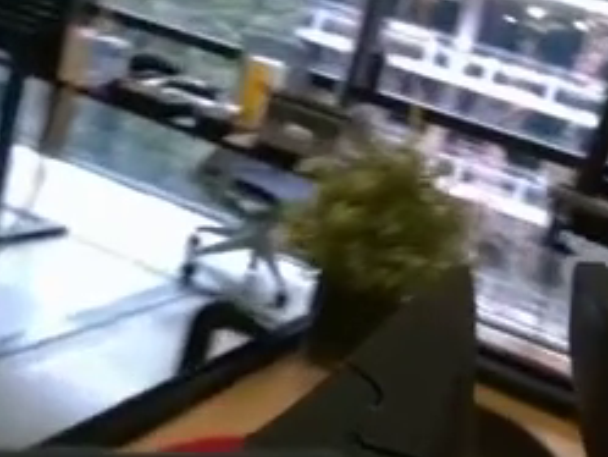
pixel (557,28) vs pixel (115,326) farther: pixel (557,28)
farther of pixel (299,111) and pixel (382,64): pixel (382,64)
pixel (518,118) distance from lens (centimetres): 343
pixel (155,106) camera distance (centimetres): 240
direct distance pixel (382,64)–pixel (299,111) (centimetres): 154
